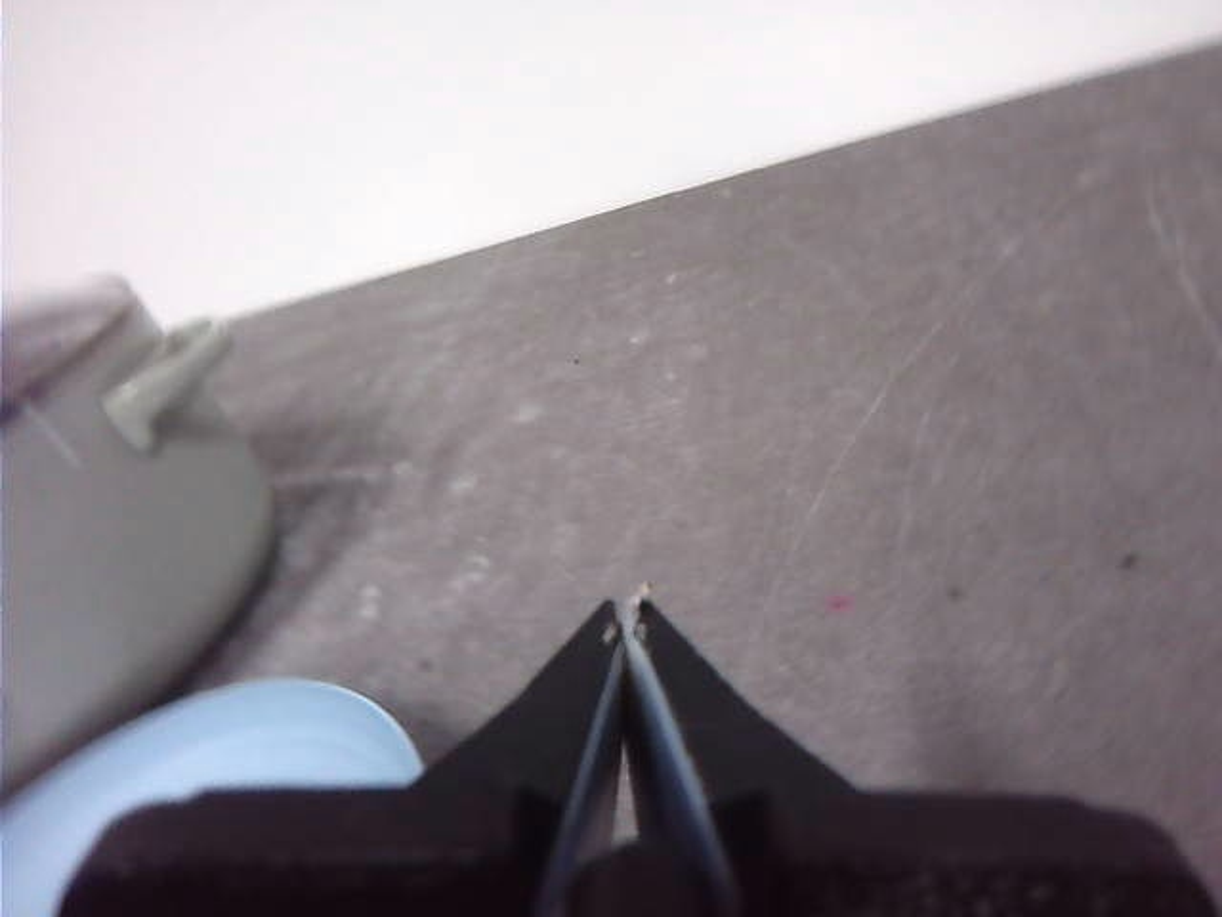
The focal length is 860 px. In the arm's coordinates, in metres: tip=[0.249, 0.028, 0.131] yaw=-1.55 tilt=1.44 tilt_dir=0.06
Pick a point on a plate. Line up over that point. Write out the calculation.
Plate: pixel (212, 763)
Where the gripper would land: below the image
Gap right in the image ≈ -0.194 m
Gap up in the image ≈ 0.117 m
Image right, in the arm's axes = (cos(yaw), sin(yaw)) = (cos(-1.55), sin(-1.55)) = (0.021, -1.000)
Image up, in the arm's axes = (-sin(yaw), cos(yaw)) = (1.000, 0.021)
Move = gap right × image right + gap up × image up = -0.194 × (0.021, -1.000) + 0.117 × (1.000, 0.021) = (0.113, 0.196) m
Target = tip + move = (0.249, 0.028) + (0.113, 0.196) = (0.362, 0.224) m
Length of the move = √(0.113² + 0.196²) = 0.226 m
Lined up before moving (within 0.02 m)? 0.226 ≥ 0.02, so no
